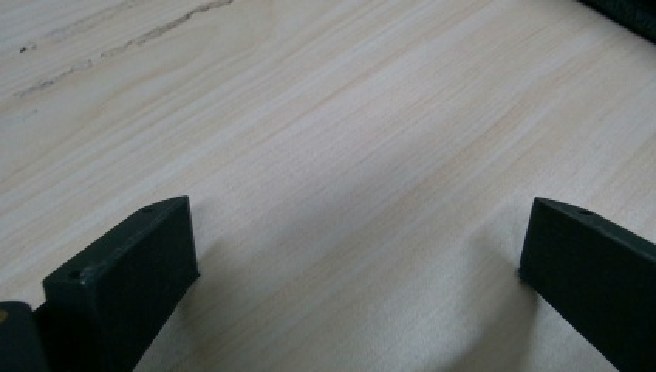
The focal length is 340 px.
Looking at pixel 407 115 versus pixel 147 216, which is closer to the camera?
pixel 147 216

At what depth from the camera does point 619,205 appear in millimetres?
104

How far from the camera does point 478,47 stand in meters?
0.136

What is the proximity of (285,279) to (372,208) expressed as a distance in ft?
0.111

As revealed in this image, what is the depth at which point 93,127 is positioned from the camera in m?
0.119

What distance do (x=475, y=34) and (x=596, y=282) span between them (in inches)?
4.37

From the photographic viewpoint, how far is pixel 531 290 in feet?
0.305

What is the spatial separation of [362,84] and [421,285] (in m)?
0.076

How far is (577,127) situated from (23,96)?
8.06 inches

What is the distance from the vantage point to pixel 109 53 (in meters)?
0.136

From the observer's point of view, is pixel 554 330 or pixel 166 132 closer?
pixel 554 330

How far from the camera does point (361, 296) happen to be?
93 millimetres

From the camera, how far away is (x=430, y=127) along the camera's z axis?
0.118m

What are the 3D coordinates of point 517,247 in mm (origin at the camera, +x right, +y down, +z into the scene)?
(57, 18, 99)

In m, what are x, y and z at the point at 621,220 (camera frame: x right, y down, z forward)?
(0.091, 0.011, 0.102)

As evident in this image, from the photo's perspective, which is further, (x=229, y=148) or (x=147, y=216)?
(x=229, y=148)

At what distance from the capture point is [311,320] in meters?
0.090
